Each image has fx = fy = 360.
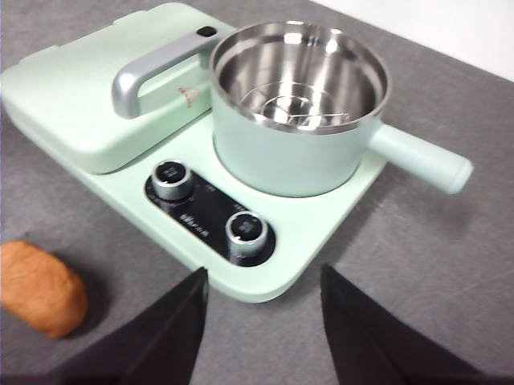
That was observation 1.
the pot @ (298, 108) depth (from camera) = 0.365 m.
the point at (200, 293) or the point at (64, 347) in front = The point at (200, 293).
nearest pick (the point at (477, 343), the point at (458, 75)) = The point at (477, 343).
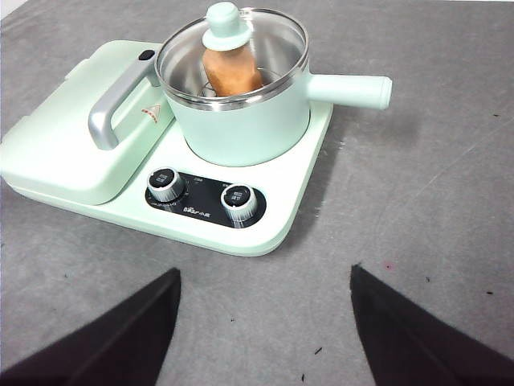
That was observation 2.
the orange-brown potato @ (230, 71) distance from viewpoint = 0.369 m.
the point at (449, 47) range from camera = 0.555 m.
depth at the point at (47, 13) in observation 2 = 0.833 m.
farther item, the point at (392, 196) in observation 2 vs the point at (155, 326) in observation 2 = The point at (392, 196) in observation 2.
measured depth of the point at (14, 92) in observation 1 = 0.344 m.
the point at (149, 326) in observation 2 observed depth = 0.096 m.
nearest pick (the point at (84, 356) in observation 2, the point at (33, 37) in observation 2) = The point at (84, 356) in observation 2.
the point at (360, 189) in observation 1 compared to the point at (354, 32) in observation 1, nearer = The point at (360, 189) in observation 1.
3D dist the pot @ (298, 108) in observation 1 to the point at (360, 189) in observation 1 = 0.102 m.
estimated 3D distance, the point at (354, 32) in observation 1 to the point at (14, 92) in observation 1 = 0.534 m.
